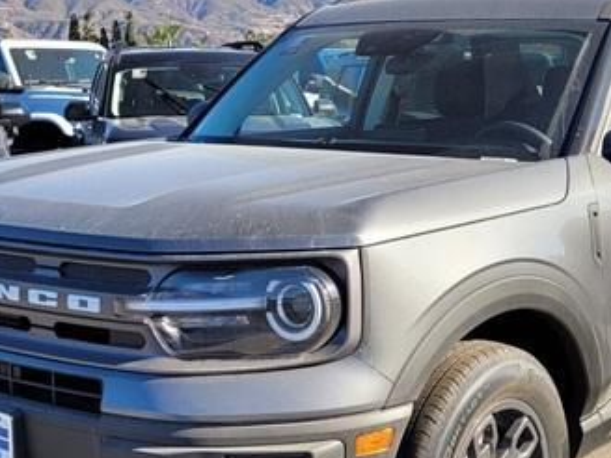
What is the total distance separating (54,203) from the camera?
3.21m

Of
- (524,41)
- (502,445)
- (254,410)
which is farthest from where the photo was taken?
(524,41)

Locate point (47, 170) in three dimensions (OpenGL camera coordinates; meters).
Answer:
(-0.83, 0.19, -3.74)

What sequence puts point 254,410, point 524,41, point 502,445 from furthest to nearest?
point 524,41 > point 502,445 > point 254,410

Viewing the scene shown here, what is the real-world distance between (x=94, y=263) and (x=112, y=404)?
0.38m

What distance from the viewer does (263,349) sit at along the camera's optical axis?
9.23 ft

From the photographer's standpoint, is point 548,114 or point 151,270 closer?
point 151,270

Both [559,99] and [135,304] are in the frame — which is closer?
[135,304]

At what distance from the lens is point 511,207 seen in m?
3.31

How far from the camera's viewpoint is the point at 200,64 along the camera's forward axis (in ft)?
36.3

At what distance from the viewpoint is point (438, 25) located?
4.39 meters

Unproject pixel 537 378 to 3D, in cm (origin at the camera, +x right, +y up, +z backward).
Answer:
(70, -45, -334)

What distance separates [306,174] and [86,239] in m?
0.77

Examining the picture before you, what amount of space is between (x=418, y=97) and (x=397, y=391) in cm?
163

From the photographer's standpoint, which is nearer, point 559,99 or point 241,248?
point 241,248

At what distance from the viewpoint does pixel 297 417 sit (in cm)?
273

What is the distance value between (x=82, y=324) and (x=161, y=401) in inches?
13.6

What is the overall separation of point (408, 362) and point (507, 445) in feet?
2.11

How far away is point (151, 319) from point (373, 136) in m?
1.51

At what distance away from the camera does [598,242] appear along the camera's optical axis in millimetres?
3584

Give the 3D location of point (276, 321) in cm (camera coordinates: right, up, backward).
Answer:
(-7, -23, -281)

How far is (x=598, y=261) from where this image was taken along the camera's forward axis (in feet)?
11.7

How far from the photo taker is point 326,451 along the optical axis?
108 inches
